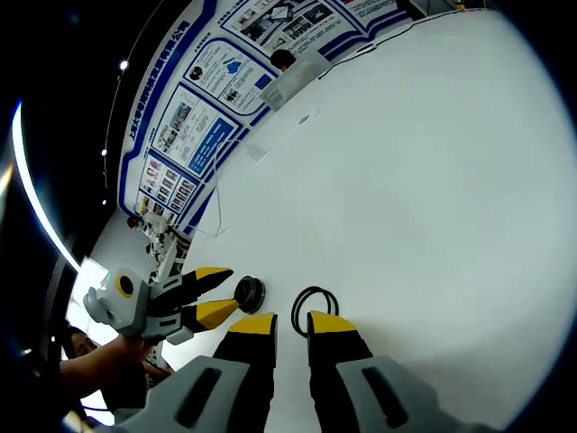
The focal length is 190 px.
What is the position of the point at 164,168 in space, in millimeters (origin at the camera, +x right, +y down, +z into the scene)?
(-2082, -900, 2512)

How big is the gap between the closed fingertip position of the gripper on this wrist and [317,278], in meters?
0.045

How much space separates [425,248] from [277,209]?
0.224 meters

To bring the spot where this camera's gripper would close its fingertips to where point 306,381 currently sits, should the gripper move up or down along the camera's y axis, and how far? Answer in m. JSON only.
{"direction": "down", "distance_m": 0.061}

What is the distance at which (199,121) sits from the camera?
2.012 m

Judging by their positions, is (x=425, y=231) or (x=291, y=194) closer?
(x=425, y=231)

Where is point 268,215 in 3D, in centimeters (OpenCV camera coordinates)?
(-3.9, -1.4, 30.9)

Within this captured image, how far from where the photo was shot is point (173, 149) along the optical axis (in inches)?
89.77

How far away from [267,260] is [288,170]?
0.603 ft

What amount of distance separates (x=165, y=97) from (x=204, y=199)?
6.160 feet

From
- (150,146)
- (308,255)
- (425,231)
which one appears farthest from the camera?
(150,146)

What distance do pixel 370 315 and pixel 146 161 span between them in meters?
3.523

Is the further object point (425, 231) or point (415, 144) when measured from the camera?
point (415, 144)

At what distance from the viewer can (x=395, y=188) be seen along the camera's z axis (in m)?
0.147

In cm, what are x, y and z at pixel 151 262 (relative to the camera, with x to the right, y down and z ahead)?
(-311.2, 85.0, 330.1)

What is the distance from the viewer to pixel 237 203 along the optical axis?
1.617 feet

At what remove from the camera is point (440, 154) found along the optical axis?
0.397ft

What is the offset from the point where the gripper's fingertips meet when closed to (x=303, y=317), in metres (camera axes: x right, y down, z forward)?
(0.006, 0.020, 0.026)

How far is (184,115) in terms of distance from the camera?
1.915 meters

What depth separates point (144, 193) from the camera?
9.401 feet

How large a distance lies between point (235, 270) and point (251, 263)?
0.164ft

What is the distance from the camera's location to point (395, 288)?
0.353ft

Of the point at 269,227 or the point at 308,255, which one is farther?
the point at 269,227

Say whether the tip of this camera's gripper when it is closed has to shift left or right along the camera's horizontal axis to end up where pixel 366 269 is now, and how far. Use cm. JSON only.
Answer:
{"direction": "right", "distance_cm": 5.2}

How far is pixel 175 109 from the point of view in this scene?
181.7cm

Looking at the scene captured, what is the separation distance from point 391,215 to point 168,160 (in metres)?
3.198

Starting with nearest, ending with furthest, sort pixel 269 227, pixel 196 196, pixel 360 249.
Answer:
1. pixel 360 249
2. pixel 269 227
3. pixel 196 196
